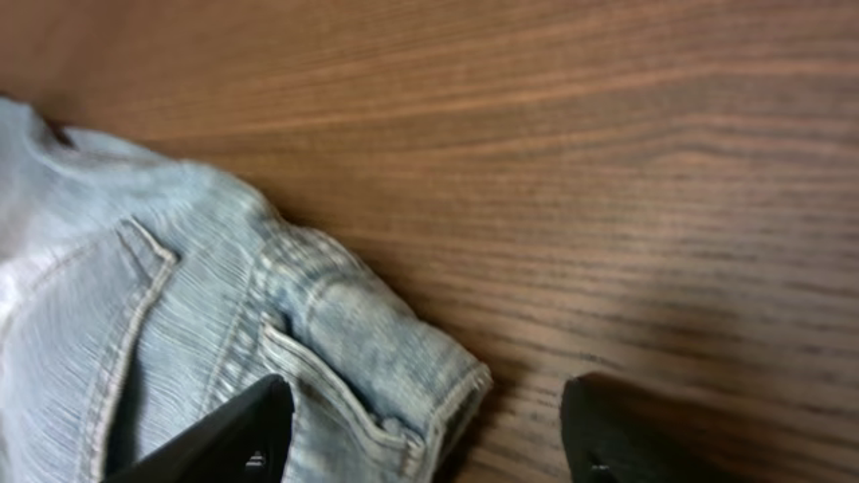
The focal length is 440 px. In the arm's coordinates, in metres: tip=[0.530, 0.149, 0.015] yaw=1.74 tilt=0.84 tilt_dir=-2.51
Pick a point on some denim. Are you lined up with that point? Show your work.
Denim: at (175, 295)
Going straight down, the gripper lands at: (424, 399)
Error right in the picture ≈ -0.081 m
Error up in the picture ≈ 0.027 m
Picture right, in the arm's axes = (cos(yaw), sin(yaw)) = (cos(1.74), sin(1.74)) = (-0.168, 0.986)
Picture up, in the arm's axes = (-sin(yaw), cos(yaw)) = (-0.986, -0.168)
Move = error right * picture right + error up * picture up = -0.081 * (-0.168, 0.986) + 0.027 * (-0.986, -0.168) = (-0.013, -0.084) m
Goal = tip + move = (0.530, 0.149) + (-0.013, -0.084) = (0.517, 0.065) m
Distance to move = sqrt((-0.013)^2 + (-0.084)^2) = 0.085 m
Lined up (within 0.02 m)? 0.085 >= 0.02, so no
